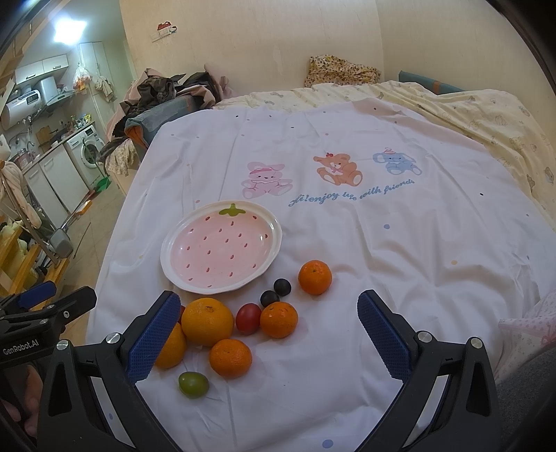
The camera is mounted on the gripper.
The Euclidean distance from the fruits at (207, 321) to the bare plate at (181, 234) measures 199 mm.
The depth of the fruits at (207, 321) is 211 mm.
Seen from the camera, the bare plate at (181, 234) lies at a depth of 362 mm.
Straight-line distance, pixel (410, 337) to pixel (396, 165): 476 mm.
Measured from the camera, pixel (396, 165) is 423 mm away.
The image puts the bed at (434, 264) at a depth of 243 mm.
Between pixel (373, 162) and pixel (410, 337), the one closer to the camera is pixel (410, 337).
